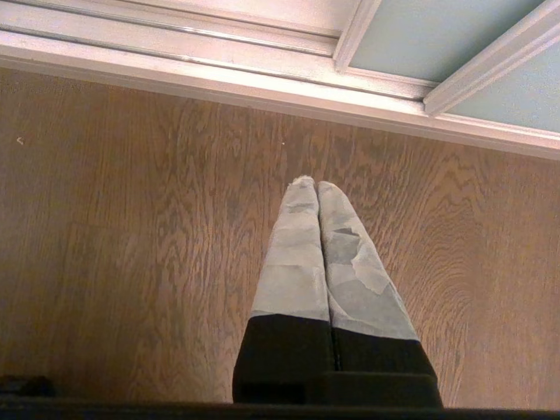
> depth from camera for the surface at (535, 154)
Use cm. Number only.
59.9
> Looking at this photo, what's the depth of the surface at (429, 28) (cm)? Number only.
38.9
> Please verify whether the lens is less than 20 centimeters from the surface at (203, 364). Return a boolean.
False
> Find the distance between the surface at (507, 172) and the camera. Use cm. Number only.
60.3
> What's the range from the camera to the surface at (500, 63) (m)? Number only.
0.353
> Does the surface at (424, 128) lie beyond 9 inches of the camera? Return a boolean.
True
